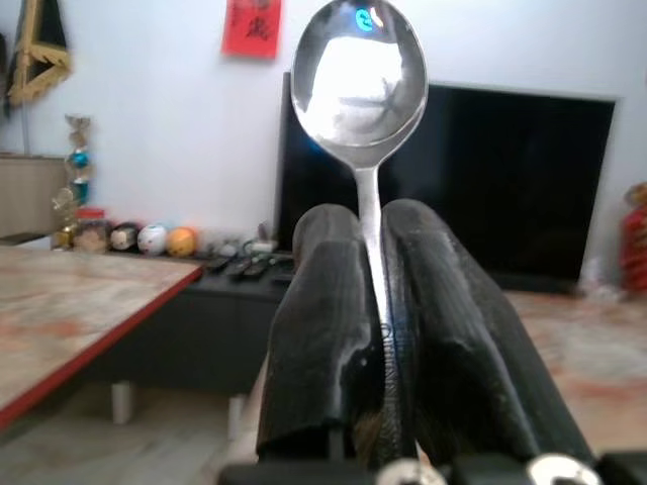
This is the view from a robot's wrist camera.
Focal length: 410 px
How much farther pixel (408, 41) is than pixel (269, 376) from the camera: 51 mm.
The direct distance between pixel (355, 460) and pixel (122, 299) works out to 689 mm.
From the viewpoint of this photo, pixel (267, 402) is 64 mm away.
The photo places pixel (122, 299) at a depth of 661 mm.
